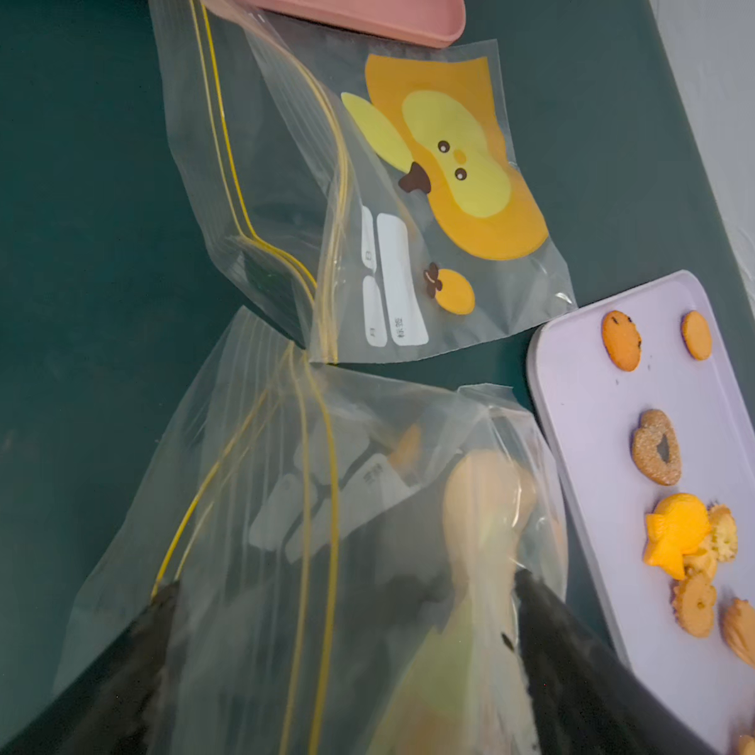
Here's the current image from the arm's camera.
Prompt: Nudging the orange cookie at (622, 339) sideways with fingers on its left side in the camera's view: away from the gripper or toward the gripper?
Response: away from the gripper

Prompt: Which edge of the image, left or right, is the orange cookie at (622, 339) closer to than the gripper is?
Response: right

